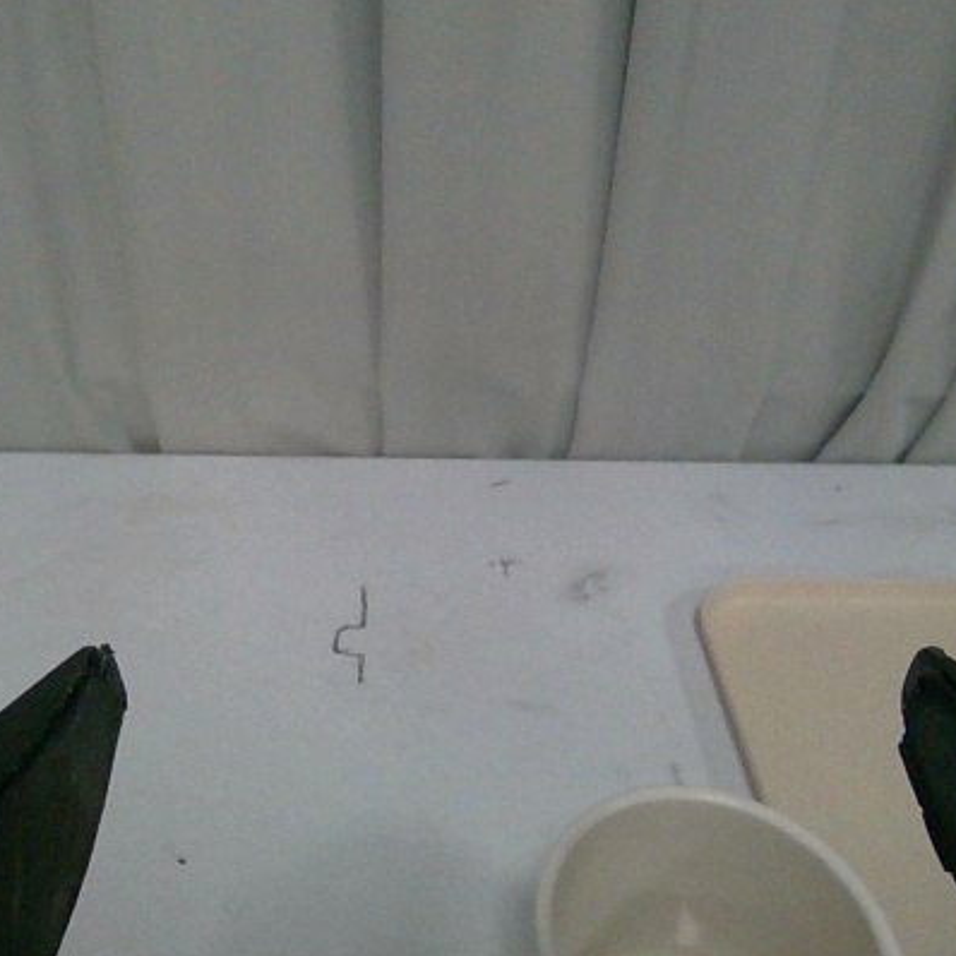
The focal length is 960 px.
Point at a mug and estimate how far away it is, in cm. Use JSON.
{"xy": [719, 921], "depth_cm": 31.8}
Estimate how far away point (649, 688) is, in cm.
45.4
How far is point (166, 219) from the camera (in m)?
0.512
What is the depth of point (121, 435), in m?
0.622
